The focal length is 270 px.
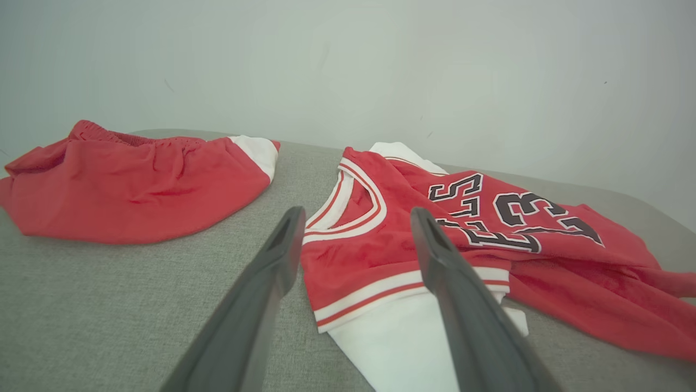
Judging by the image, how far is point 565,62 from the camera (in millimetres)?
567

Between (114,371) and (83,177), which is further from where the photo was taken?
(83,177)

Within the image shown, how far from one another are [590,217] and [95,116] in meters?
0.91

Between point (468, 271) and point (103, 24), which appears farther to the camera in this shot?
point (103, 24)

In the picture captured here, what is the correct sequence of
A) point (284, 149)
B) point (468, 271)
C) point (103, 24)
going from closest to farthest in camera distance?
point (468, 271) → point (284, 149) → point (103, 24)

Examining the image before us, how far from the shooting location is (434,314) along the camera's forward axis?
19.5 centimetres

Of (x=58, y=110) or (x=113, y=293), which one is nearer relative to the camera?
(x=113, y=293)

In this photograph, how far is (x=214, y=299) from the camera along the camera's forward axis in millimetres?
188

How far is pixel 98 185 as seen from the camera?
8.71 inches

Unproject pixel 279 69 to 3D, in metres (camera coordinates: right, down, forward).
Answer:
(-0.146, -0.289, 0.547)

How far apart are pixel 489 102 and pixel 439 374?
0.62 meters

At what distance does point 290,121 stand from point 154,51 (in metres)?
0.30

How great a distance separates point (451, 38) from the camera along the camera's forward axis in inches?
21.10

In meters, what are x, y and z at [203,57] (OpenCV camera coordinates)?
(-0.300, -0.308, 0.526)

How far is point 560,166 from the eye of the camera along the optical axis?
70.2 centimetres

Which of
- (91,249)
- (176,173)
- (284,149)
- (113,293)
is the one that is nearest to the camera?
(113,293)

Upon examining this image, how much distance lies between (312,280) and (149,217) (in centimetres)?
15.7

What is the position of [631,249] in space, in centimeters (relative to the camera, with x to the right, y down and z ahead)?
(27.1, 4.0, 24.0)

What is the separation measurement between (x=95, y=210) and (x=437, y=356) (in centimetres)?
28.9

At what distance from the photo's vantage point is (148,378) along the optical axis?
0.15 metres

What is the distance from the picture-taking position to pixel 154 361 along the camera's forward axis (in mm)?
153

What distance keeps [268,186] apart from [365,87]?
39.1 centimetres

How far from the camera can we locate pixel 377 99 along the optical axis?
59.1cm
